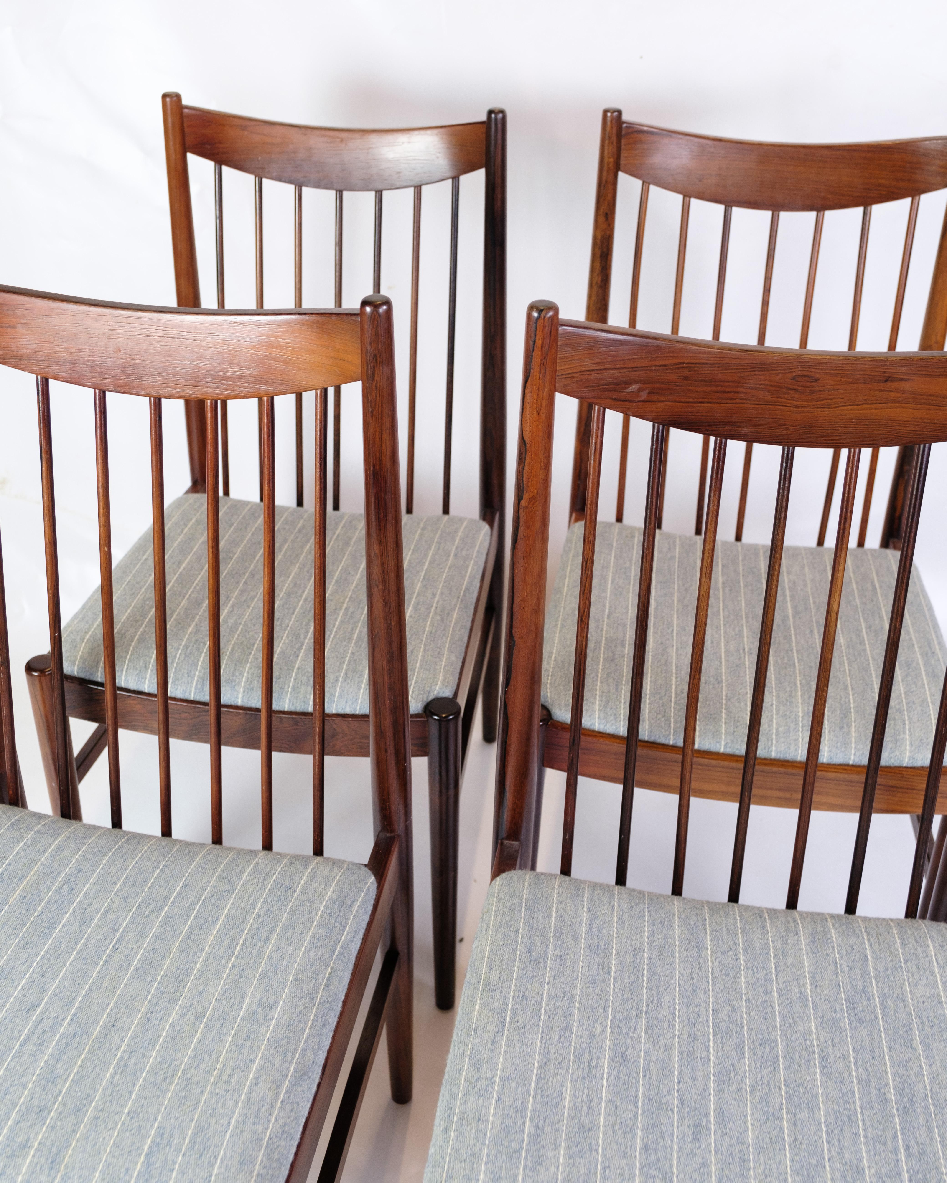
Prompt: camera to the wooden spindle at <581, 637> distance pls
Give it in feet. No need to be exact. Number only.
Response: 5

Prompt: Is the chair leg at <443, 835> or is pixel <532, 488> the farther one from the camera?
Response: chair leg at <443, 835>

Prompt: For the log: distance between the chair seat cushion at <240, 608> and the chair leg at <443, 835>, in feet? No need to be exact. Number only.
Response: 1

Prompt: I want to know how far the chair seat cushion at <240, 608> is from the camera. Give it in feet. No need to be exact. Number only.
Response: 6

Prompt: Report the depth value at pixel <125, 888>. Give it in feet. No need to be exact. Number only.
Response: 5

Prompt: Give me the direct distance from pixel <339, 82> to the wooden spindle at <581, 637>. Give it in feet. No need to be exact. Number only.
Response: 3

Prompt: Let me check the distance from pixel <532, 488> to pixel <73, 981>. Give it in feet. No need to be exact. Number only.
Response: 2

